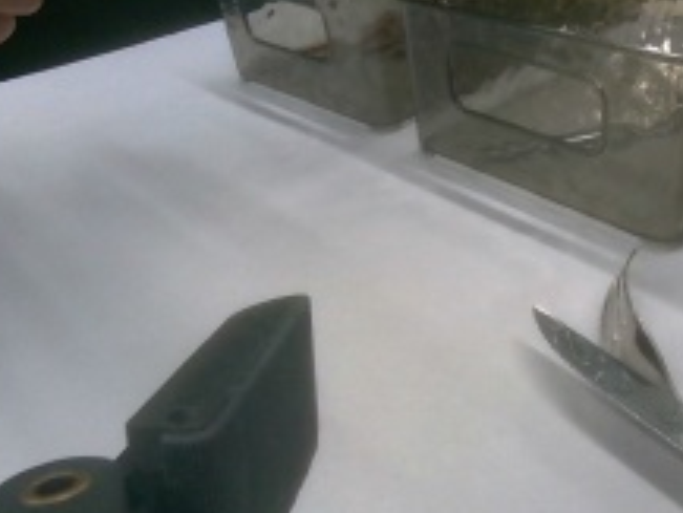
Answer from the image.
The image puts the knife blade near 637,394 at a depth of 182 mm.
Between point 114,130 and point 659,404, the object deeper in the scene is point 114,130.
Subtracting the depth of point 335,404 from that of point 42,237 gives 121 mm.
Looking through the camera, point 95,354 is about 263 mm away.
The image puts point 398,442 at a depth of 201 mm.
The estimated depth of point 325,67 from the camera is 388 mm.
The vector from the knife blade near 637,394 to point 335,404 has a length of 93 mm.
